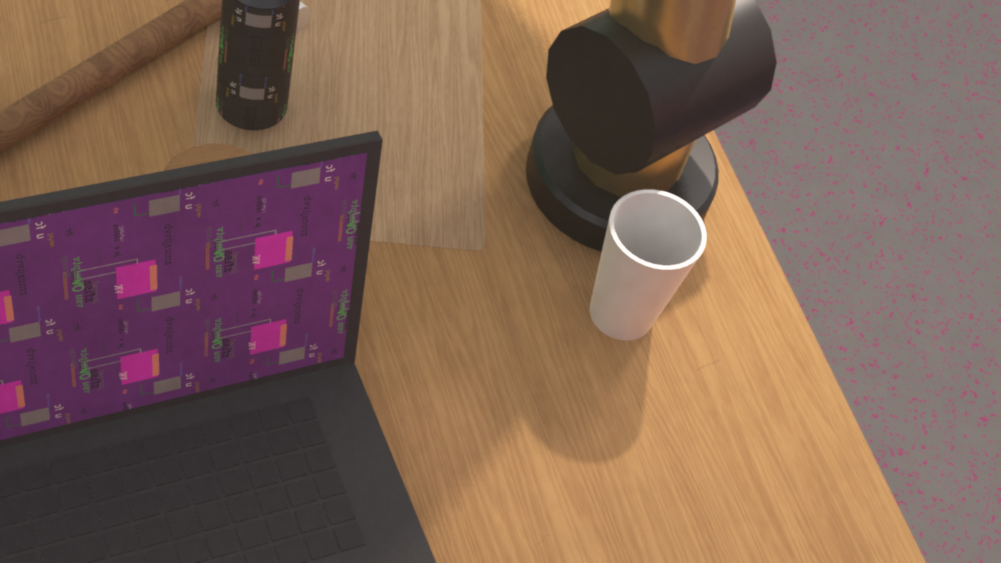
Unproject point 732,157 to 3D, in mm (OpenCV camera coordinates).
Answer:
(326, -174, 2260)

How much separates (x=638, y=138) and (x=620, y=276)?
3.69 inches

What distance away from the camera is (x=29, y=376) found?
0.95 meters

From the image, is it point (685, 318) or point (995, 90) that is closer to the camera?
point (685, 318)

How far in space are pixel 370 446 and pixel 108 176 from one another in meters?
0.28

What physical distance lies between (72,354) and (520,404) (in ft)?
1.00

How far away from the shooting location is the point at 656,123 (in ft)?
3.47

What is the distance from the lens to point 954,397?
2085mm

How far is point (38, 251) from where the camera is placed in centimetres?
87.5

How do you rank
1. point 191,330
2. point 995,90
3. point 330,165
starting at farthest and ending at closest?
point 995,90 → point 191,330 → point 330,165

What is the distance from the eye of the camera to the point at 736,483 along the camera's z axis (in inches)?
42.81

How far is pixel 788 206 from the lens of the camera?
7.301ft

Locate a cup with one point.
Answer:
(634,280)

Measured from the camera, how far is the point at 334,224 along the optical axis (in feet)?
3.15

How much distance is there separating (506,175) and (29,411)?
405 millimetres

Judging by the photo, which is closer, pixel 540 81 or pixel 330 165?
pixel 330 165

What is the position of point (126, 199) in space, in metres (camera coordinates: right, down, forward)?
(-0.203, -0.044, 0.872)

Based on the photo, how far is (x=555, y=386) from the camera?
3.629ft
